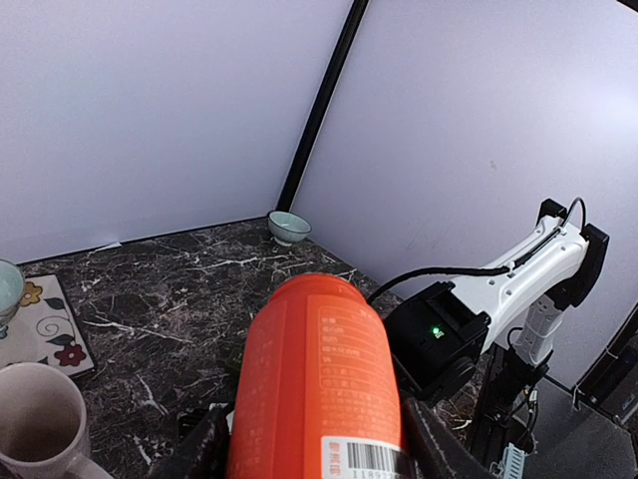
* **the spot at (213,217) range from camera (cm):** 85.0
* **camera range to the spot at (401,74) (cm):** 80.9
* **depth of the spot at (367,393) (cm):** 8.1
